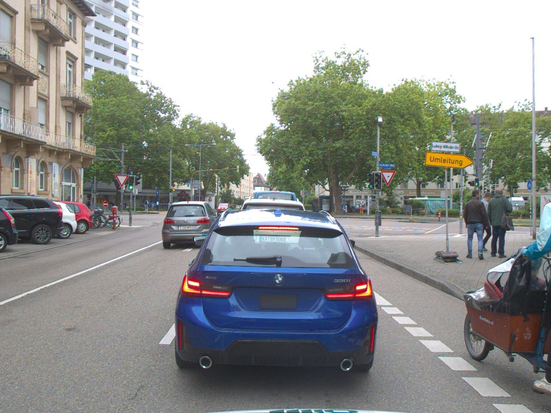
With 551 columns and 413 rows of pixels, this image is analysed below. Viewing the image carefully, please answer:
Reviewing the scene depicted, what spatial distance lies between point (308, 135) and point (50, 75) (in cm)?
4569

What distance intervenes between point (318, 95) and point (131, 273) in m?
59.3

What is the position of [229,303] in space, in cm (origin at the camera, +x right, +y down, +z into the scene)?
(-36, 72, 435)

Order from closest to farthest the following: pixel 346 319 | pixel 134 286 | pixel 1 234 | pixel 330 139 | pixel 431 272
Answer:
pixel 346 319
pixel 134 286
pixel 431 272
pixel 1 234
pixel 330 139

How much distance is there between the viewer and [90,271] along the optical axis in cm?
1287

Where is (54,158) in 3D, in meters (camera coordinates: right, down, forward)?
(-14.86, -3.08, 37.70)

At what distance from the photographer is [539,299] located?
434 centimetres

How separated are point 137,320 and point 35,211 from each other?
14.9 m

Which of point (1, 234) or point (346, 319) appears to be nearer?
point (346, 319)

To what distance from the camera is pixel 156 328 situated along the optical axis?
22.8 feet

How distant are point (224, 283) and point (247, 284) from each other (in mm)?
182

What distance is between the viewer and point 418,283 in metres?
11.4

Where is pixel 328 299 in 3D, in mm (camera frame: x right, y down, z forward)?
(418, 693, 4354)

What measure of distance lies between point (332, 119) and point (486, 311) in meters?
69.4

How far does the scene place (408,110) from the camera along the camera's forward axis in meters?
71.0

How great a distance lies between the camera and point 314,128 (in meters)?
77.2

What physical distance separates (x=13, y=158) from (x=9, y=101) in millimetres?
3101

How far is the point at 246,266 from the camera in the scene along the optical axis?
4279 mm

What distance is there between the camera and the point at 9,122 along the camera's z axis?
31.6 meters

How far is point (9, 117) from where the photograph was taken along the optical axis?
3164 cm

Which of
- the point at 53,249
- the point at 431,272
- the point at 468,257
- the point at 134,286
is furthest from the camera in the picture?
the point at 53,249

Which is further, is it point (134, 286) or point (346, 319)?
point (134, 286)
